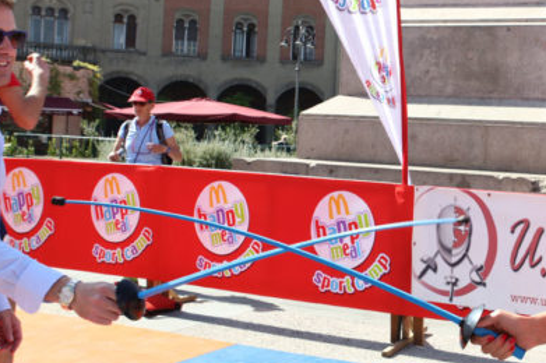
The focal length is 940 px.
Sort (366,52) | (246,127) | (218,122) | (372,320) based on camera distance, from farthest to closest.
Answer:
(246,127) > (218,122) > (372,320) > (366,52)

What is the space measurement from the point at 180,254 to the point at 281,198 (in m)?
1.31

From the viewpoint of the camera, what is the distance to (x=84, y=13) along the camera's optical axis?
5310 cm

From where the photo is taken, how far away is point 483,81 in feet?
32.8

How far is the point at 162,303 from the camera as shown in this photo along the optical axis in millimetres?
8844

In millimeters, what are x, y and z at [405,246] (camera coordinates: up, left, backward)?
(-529, -1080, -7602)

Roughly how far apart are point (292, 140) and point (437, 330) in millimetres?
26245

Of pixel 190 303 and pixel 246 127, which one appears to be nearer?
pixel 190 303

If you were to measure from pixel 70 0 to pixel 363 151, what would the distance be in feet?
149

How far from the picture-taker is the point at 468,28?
10123mm

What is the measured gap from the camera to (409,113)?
32.9 ft

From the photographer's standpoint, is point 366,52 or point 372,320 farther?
point 372,320

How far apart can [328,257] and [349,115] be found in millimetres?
2781

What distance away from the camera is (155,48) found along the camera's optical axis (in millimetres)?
53701

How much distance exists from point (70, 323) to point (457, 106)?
4529 mm

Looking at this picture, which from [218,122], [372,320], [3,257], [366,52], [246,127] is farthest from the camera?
[246,127]

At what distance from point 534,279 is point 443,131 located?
309 centimetres

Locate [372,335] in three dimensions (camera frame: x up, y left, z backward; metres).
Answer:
(-1.33, -0.86, -8.08)

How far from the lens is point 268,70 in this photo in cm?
5410

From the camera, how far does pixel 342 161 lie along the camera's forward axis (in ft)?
33.7

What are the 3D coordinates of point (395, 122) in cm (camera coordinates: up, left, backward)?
(45, -93, -708)

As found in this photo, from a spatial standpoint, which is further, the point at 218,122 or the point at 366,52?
the point at 218,122

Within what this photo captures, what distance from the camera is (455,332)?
27.5 ft
